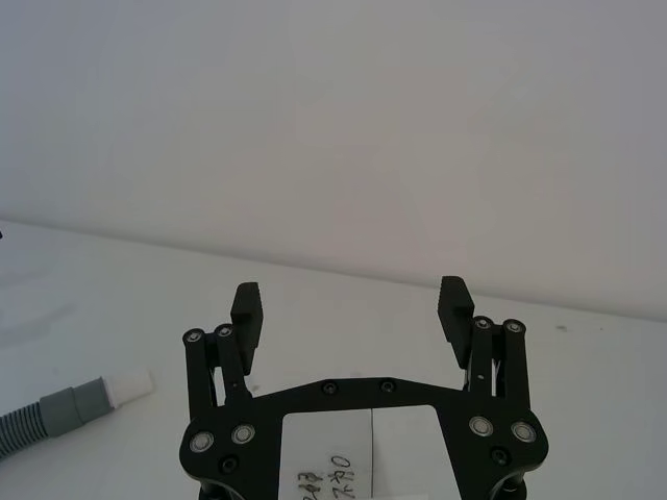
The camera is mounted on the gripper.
1. does pixel <293, 151> sit further than 90 cm away from the lens
Yes or no?
no
2. Give me the depth of pixel <624, 150>. Reply in plain English.
It's about 34.7 cm away.
3. What's the 3D distance pixel <463, 71> to pixel <210, 118>? Reply in plain English.
About 25.2 cm.
4. what is distance of pixel <367, 245> to the camera
Reply in plain English.
Its depth is about 45.5 cm.
5. pixel <410, 196> or pixel <32, 471> nearer to camera
Reply in plain English.
That's pixel <32, 471>.
6. How far is pixel <463, 71> from where the picture was taken? Reply in plain English.
34.6 cm, roughly.
